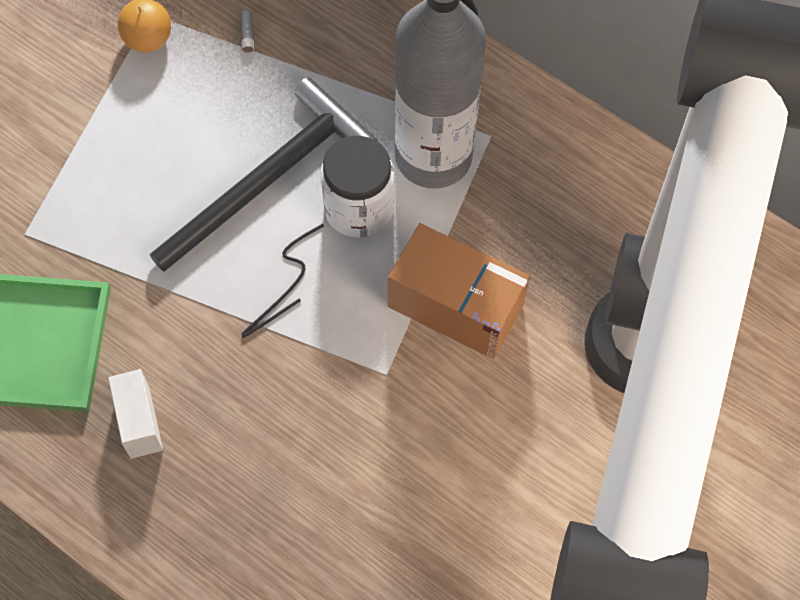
[INFO] measured depth of the jar @ column 357, row 186 (feet): 4.7
[INFO] further back: the surface at column 301, row 262 or the surface at column 696, row 177: surface at column 301, row 262
[INFO] depth reading for the box @ column 456, row 290 (feet): 4.7
[INFO] the surface at column 574, row 415 depth (feet): 4.8
[INFO] camera range to the surface at column 477, row 295 (feet): 4.6
[INFO] sensor-to-surface at column 130, row 30 distance (feet): 5.2
[INFO] the surface at column 433, row 492 depth from viewpoint (feet): 4.7
